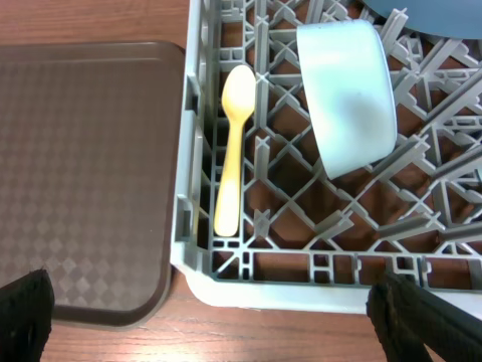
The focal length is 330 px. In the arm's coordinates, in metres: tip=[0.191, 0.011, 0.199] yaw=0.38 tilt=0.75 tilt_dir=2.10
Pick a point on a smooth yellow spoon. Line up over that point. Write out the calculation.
Smooth yellow spoon: pixel (238, 94)
Going straight down, the gripper lands at: (238, 290)
Gap right in the picture ≈ 0.004 m
Gap up in the picture ≈ 0.171 m
Picture right, in the arm's axes = (cos(yaw), sin(yaw)) = (cos(0.38), sin(0.38)) = (0.929, 0.371)
Picture up, in the arm's axes = (-sin(yaw), cos(yaw)) = (-0.371, 0.929)
Move = gap right × picture right + gap up × picture up = 0.004 × (0.929, 0.371) + 0.171 × (-0.371, 0.929) = (-0.060, 0.160) m
Goal = tip + move = (0.191, 0.011) + (-0.060, 0.160) = (0.131, 0.171) m
Distance to move = √((-0.060)² + 0.160²) = 0.171 m
Lined up already (within 0.02 m)? 0.171 ≥ 0.02, so no
